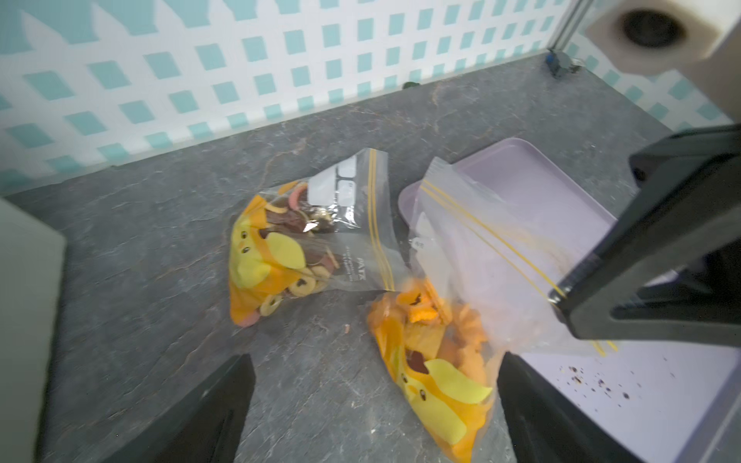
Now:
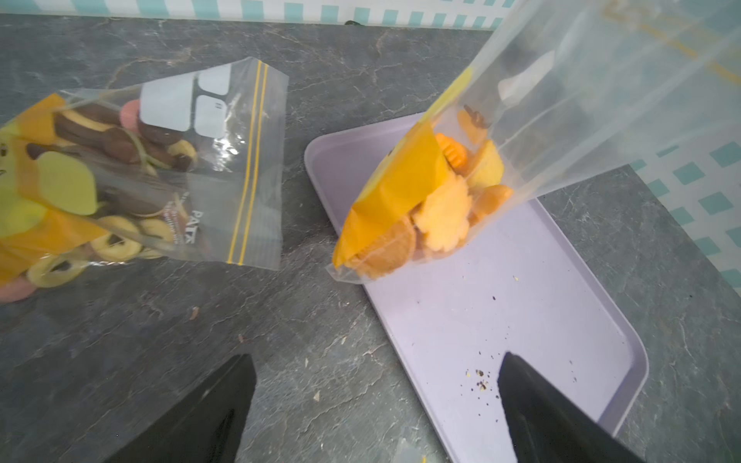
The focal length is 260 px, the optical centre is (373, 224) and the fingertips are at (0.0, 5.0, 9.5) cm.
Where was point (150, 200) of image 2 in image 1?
[316, 253]
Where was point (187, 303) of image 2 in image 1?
[341, 322]
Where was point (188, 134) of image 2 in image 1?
[334, 207]
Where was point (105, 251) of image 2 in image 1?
[296, 290]
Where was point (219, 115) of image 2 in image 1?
[351, 190]
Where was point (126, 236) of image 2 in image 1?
[309, 279]
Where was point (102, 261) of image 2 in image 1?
[292, 296]
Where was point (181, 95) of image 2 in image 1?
[329, 183]
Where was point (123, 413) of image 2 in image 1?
[320, 396]
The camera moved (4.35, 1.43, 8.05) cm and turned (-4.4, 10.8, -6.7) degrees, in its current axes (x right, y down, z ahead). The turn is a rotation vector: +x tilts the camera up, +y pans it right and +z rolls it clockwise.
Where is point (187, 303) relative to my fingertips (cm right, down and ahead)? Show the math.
In image 1: (341, 322)
Lens distortion: small
With the camera's turn undone = (341, 322) rotated by (4.4, -10.8, 6.7) degrees = (281, 296)
Disparity in x = 281 − 187 = 94 px
Pixels from centre = 281 − 373 = -92 px
Depth = (focal length × move right − pixels from centre × move ahead) ÷ disparity = (260 × 4.35 − (-92) × 8.05) ÷ 94 = (1131 − (-740.6)) ÷ 94 = 1871.6 ÷ 94 = 19.9 cm
Right of the camera ≈ -14.4 cm
Down from the camera ≈ 5.7 cm
Offset = (right, down, depth) − fingertips = (-14.4, 5.7, 19.9) − (0.0, 5.0, 9.5) = (-14.4, 0.7, 10.4) cm
If I closed now, would that point be between the fingertips? no
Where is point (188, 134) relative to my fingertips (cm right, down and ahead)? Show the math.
In image 1: (334, 207)
Lens distortion: small
With the camera's turn undone = (334, 207) rotated by (4.4, -10.8, 6.7) degrees = (285, 178)
Disparity in x = 285 − 188 = 97 px
Pixels from centre = 285 − 373 = -88 px
Depth = (focal length × move right − pixels from centre × move ahead) ÷ disparity = (260 × 4.35 − (-88) × 8.05) ÷ 97 = (1131 − (-708.4)) ÷ 97 = 1839.4 ÷ 97 = 19.0 cm
Right of the camera ≈ -13.6 cm
Down from the camera ≈ -6.2 cm
Offset = (right, down, depth) − fingertips = (-13.6, -6.2, 19.0) − (0.0, 5.0, 9.5) = (-13.6, -11.2, 9.5) cm
If I closed now, would that point be between the fingertips? no
